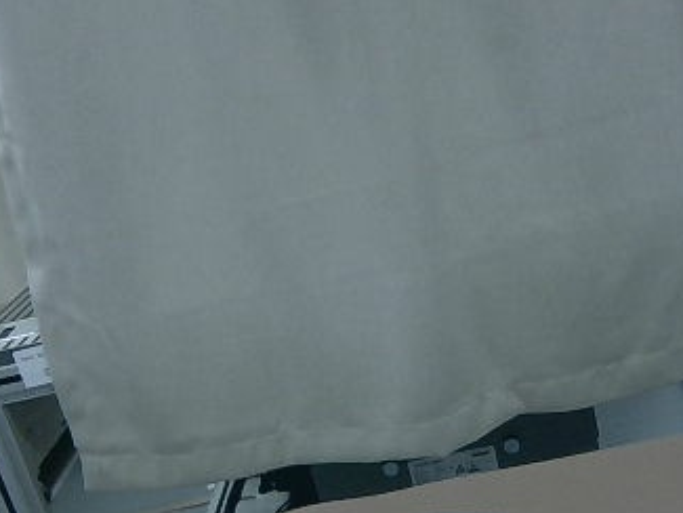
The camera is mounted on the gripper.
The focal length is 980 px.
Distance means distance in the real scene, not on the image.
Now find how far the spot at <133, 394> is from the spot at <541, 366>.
50.1 centimetres
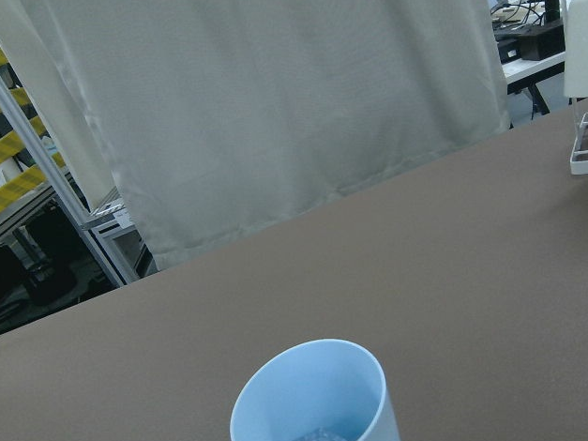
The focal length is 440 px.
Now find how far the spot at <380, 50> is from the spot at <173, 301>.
84.9 centimetres
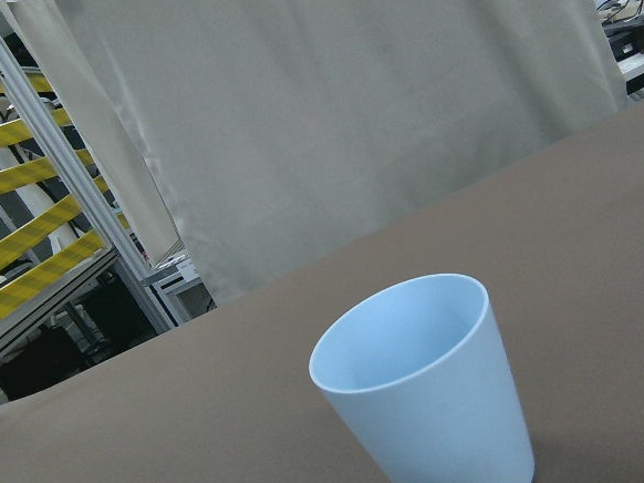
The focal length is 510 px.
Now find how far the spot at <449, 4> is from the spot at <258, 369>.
94.8 centimetres
